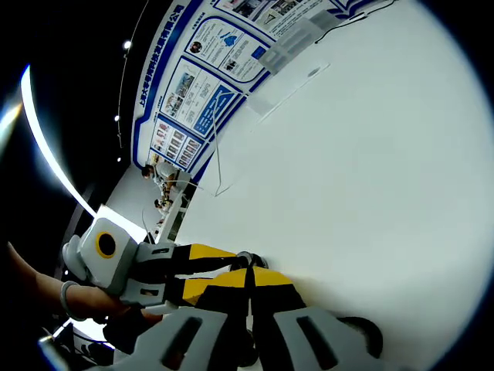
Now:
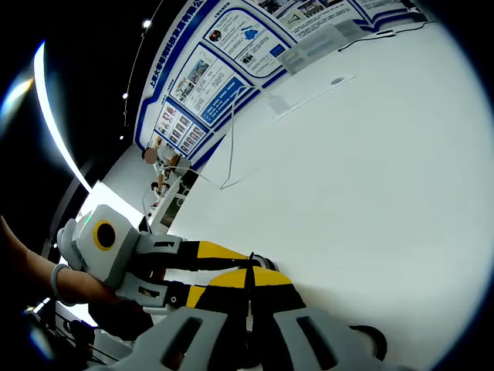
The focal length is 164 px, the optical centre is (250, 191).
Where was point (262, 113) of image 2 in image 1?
[249, 116]
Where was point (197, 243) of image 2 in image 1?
[189, 246]
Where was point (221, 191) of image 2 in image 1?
[216, 198]
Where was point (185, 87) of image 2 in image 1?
[174, 102]
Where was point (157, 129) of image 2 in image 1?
[152, 147]
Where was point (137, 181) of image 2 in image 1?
[140, 200]
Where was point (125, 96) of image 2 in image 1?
[117, 118]
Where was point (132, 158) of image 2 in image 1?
[132, 178]
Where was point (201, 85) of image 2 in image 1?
[189, 98]
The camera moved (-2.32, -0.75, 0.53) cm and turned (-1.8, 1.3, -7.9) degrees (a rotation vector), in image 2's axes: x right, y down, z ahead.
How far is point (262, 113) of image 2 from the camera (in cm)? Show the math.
Match in image 1: (249, 116)
Lens distortion: too large to triangulate
Estimated depth ≈ 58.6 cm
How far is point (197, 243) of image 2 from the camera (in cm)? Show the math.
Match in image 1: (189, 246)
Lens distortion: too large to triangulate
Estimated depth ≈ 14.7 cm
